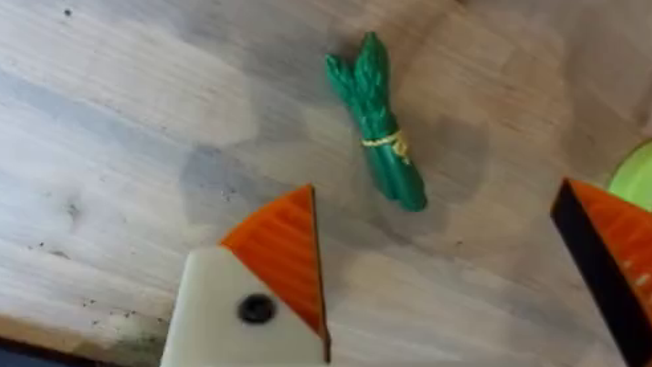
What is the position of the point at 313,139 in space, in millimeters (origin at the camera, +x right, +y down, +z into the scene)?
(-7, -26, 284)

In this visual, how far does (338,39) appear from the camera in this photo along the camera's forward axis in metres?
0.278

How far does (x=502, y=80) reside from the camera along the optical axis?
0.310 meters

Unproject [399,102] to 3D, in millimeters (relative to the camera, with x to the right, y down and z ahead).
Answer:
(44, -49, 294)

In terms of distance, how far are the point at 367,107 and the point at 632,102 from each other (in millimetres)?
208

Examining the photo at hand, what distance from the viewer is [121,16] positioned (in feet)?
0.808

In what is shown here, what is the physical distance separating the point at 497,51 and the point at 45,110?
260 millimetres

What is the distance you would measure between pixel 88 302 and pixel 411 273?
0.197 metres

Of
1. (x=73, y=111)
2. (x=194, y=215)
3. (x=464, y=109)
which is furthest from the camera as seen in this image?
(x=464, y=109)

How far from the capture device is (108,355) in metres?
0.277

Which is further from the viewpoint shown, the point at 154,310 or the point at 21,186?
the point at 154,310

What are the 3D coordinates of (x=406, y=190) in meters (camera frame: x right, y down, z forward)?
(0.046, 0.004, 0.274)

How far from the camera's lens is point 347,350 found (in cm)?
31.7

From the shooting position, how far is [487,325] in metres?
0.342

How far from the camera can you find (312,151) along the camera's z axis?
28.5 centimetres

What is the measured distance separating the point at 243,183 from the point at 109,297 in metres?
0.099

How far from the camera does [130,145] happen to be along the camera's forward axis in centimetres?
25.8

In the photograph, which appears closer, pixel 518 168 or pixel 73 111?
pixel 73 111

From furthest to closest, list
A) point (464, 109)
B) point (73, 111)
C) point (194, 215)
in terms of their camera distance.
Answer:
point (464, 109) > point (194, 215) > point (73, 111)

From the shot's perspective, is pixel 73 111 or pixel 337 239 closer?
pixel 73 111

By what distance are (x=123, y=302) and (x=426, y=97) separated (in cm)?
21.6

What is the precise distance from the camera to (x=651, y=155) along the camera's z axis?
0.332 m

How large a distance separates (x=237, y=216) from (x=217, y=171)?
2.9cm
